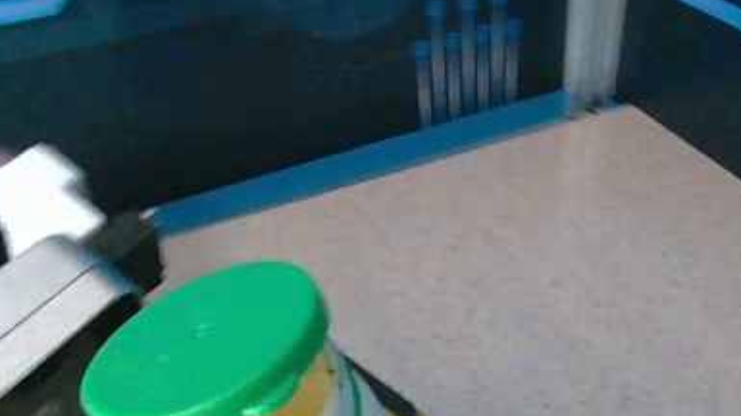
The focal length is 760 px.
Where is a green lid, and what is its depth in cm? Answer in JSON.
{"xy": [212, 357], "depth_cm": 11.1}
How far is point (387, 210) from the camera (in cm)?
72.4
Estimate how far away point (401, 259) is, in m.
0.666
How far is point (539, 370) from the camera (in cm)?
56.2
